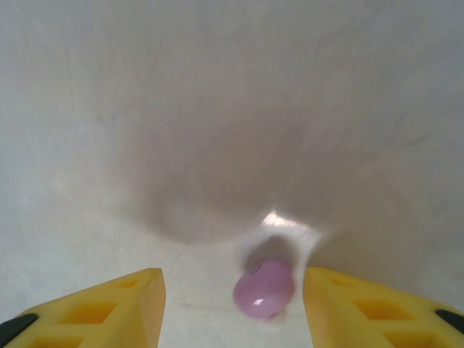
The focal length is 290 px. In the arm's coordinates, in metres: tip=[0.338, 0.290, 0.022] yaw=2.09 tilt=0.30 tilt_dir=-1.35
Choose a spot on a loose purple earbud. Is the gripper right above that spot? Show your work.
Loose purple earbud: pixel (264, 288)
Spot straight below the gripper: (234, 278)
Gap right in the picture ~ 0.011 m
Gap up in the picture ~ 0.001 m
Picture right, in the arm's axes = (cos(yaw), sin(yaw)) = (cos(2.09), sin(2.09)) = (-0.496, 0.868)
Picture up, in the arm's axes = (-sin(yaw), cos(yaw)) = (-0.868, -0.496)
Move = gap right * picture right + gap up * picture up = 0.011 * (-0.496, 0.868) + 0.001 * (-0.868, -0.496) = (-0.006, 0.009) m
Target = tip + move = (0.338, 0.290) + (-0.006, 0.009) = (0.332, 0.299) m
Length of the move = sqrt((-0.006)**2 + 0.009**2) = 0.011 m
Lined up (within 0.02 m)? 0.011 < 0.02, so yes
